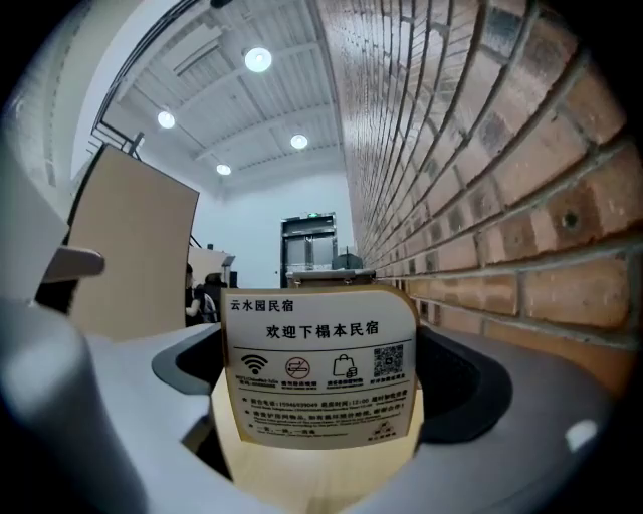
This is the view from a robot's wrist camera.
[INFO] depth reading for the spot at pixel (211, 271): 3.0 m
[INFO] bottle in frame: no
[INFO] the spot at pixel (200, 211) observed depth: 4.5 m
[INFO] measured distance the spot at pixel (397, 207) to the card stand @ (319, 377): 0.6 m
